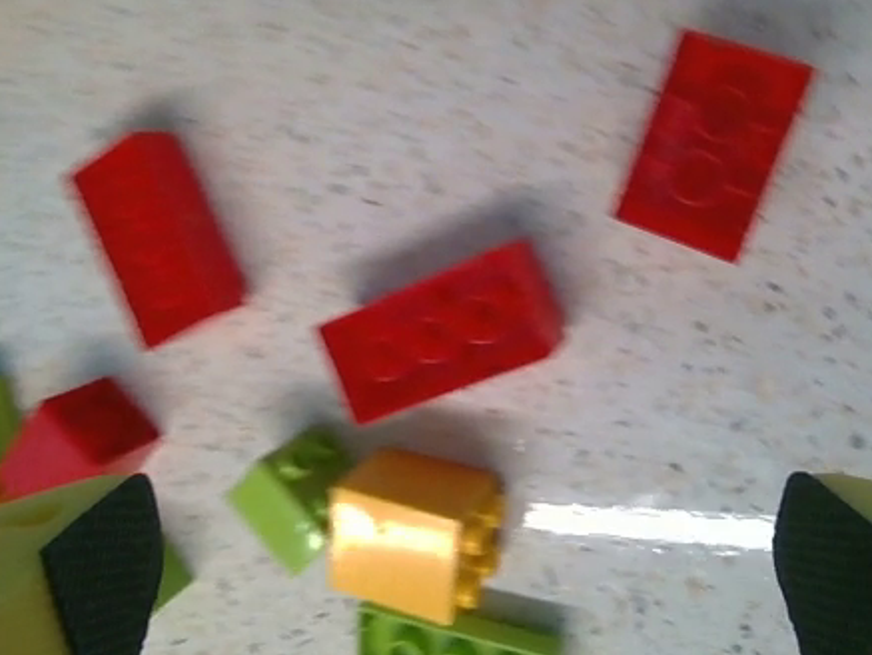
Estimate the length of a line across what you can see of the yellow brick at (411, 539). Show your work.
True size ≈ 4.3 cm
Endpoints: (394, 608), (432, 457)
Apparent size = sqrt((432 - 394)^2 + (608 - 457)^2) = 156 px
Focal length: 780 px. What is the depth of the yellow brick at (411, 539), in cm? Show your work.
Depth = focal length * true size / apparent size = 780 * 4.3 / 156 = 21.5 cm
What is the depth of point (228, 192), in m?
0.258
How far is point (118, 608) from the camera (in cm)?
8.3
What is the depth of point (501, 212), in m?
0.225
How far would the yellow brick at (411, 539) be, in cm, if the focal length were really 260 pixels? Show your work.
Depth = focal length * true size / apparent size = 260 * 4.3 / 156 = 7.2 cm
